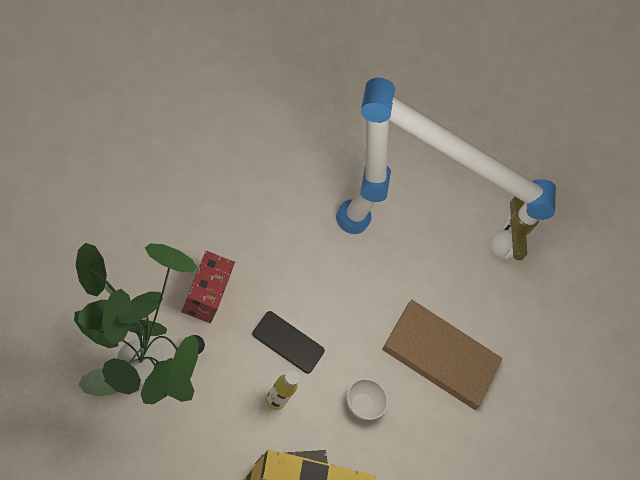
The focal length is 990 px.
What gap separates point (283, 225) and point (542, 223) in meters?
0.695

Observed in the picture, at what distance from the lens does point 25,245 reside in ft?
6.889

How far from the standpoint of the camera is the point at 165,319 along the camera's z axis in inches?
83.11

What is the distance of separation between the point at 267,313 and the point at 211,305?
6.15 inches

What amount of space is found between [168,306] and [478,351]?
0.713 meters

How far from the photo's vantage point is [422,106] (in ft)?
8.552

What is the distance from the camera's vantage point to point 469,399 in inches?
86.64

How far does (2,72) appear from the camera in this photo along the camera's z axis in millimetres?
2287

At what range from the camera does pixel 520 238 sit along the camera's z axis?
2.251 meters

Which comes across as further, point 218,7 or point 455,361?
point 218,7

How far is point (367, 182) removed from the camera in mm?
2191

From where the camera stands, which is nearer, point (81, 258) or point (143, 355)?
point (81, 258)

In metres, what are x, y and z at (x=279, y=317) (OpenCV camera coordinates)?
(-0.090, 0.171, 2.182)

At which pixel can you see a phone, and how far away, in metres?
(288, 342), 2.159 metres

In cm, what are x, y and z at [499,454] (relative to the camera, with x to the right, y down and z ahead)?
(39.8, 47.5, 218.6)

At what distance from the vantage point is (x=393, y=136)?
2530mm

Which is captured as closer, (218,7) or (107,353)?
(107,353)

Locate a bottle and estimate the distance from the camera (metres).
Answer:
[282, 390], 1.999 metres

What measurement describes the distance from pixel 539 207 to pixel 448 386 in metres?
0.444
